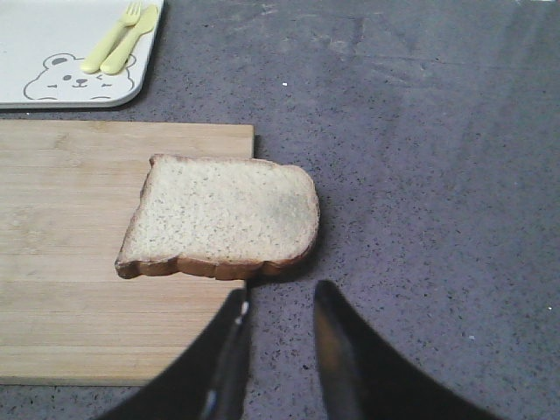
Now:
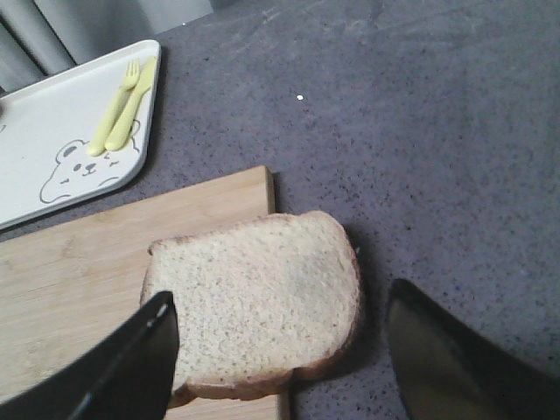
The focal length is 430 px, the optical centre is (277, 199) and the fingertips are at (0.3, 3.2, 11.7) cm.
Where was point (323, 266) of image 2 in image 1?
[294, 203]
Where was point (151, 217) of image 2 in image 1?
[146, 137]
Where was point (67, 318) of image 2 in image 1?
[58, 196]
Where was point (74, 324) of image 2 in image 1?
[66, 201]
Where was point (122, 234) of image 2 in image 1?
[116, 143]
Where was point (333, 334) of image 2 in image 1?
[295, 246]
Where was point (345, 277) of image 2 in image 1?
[309, 214]
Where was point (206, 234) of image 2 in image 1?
[203, 159]
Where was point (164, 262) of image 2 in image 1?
[164, 171]
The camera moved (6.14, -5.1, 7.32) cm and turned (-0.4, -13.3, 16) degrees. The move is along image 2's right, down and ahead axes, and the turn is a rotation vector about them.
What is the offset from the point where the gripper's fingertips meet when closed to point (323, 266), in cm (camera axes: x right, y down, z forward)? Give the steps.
Same point in image 1: (294, 203)
Lens distortion: small
Without the rotation = (294, 203) rotated by (0.4, 13.3, -16) degrees = (395, 181)
Shift in y = 181 - 266 = -85 px
Pixels from centre = 181 - 199 = -18 px
Depth = (focal length * move down - pixels from centre * move ahead) / shift = (430 * (-5.1) - (-18) * 7.32) / (-85) = (-2193 - (-131.76)) / (-85) = -2061.24 / (-85) = 24.2 cm
Right of the camera = (x - centre x) * depth / focal length = (323 - 277) * 24.2 / 430 = 2.6 cm
Down from the camera = (y - centre y) * depth / focal length = (266 - 199) * 24.2 / 430 = 3.8 cm
From the fingertips = (right, down, depth) - fingertips = (2.6, 3.8, 24.2) - (0.3, 3.2, 11.7) = (2.3, 0.6, 12.5) cm
Between the fingers? no
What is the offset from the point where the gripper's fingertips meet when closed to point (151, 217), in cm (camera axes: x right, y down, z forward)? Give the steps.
Same point in image 1: (146, 137)
Lens distortion: small
Without the rotation = (146, 137) rotated by (0.4, 13.3, -16) degrees = (237, 160)
Shift in x = 237 - 151 = 86 px
Pixels from centre = 237 - 277 = -40 px
Depth = (focal length * move right - pixels from centre * move ahead) / shift = (430 * 6.14 - (-40) * 7.32) / 86 = (2640.2 - (-292.8)) / 86 = 2933 / 86 = 34.1 cm
Right of the camera = (x - centre x) * depth / focal length = (151 - 277) * 34.1 / 430 = -10.0 cm
Down from the camera = (y - centre y) * depth / focal length = (217 - 199) * 34.1 / 430 = 1.4 cm
From the fingertips = (right, down, depth) - fingertips = (-10.0, 1.4, 34.1) - (0.3, 3.2, 11.7) = (-10.3, -1.8, 22.4) cm
Between the fingers? no
